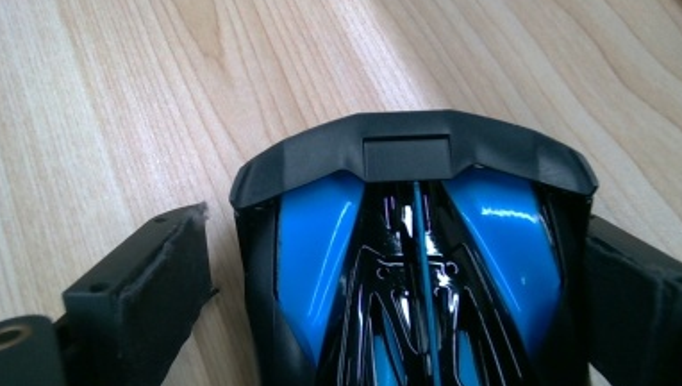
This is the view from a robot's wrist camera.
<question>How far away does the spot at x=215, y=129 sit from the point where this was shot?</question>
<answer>It's roughly 11.2 cm from the lens.</answer>
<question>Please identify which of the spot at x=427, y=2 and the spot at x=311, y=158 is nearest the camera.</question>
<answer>Looks like the spot at x=311, y=158.</answer>
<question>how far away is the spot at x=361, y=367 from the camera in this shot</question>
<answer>6.7 cm or so.</answer>
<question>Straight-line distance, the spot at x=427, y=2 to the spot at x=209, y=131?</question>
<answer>Looks like 8.0 cm.</answer>
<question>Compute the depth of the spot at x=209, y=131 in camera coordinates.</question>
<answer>The spot at x=209, y=131 sits about 11.1 cm away.</answer>
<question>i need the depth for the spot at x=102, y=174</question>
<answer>That's 10.7 cm.</answer>
